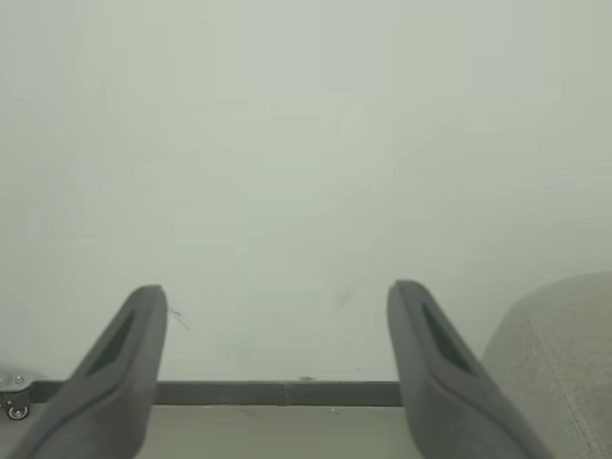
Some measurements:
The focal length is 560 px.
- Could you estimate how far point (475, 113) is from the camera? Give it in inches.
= 29.5
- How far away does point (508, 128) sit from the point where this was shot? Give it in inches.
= 29.6
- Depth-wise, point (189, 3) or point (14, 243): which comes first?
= point (189, 3)
